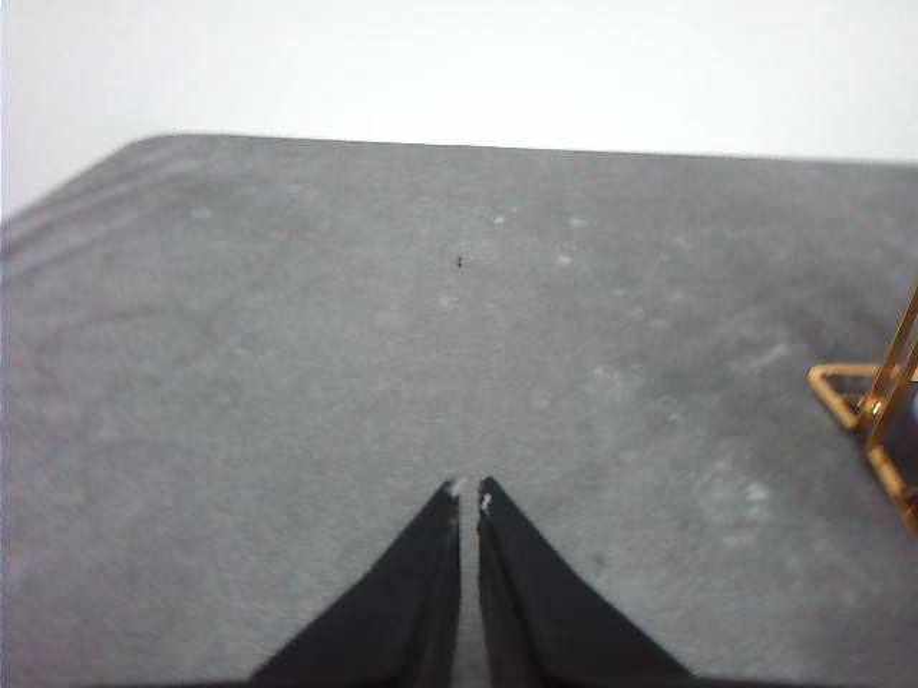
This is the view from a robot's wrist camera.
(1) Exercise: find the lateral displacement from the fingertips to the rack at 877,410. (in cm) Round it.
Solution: 19 to the right
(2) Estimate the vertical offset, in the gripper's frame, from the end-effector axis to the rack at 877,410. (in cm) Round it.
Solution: 7 down
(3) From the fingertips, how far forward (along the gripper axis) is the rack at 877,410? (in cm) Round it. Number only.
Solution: 17
